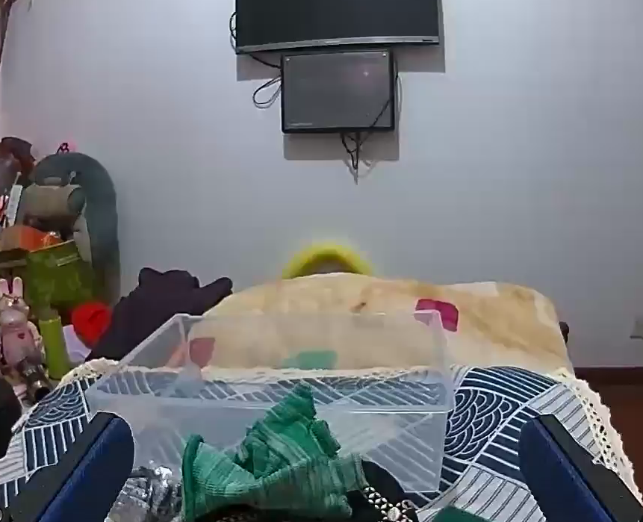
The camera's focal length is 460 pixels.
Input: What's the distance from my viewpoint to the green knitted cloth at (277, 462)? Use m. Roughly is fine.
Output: about 0.23 metres
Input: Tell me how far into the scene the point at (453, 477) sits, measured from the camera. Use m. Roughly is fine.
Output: about 0.28 metres
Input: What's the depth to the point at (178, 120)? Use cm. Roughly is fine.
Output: about 170 centimetres
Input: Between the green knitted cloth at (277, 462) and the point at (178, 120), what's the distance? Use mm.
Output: about 1701 millimetres
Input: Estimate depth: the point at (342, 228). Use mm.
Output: about 1687 millimetres
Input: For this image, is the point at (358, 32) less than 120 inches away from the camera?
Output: yes
